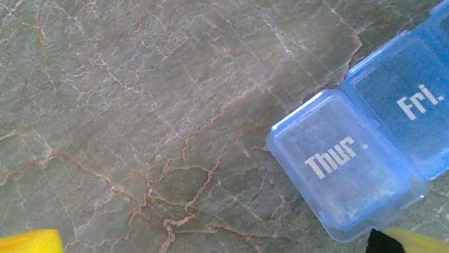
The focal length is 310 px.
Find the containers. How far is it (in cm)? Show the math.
Pixel: (371, 146)
Edge pixels: (361, 62), (442, 173)
Size in the image = sqrt((442 - 361)^2 + (173 - 62)^2) = 137 px
Physical size: about 4.2 cm
Distance from the camera = focal length * physical size / size in the image = 310 * 4.2 / 137 = 9.5 cm
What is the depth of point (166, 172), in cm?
13.2
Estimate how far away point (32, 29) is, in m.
0.144
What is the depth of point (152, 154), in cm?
13.4
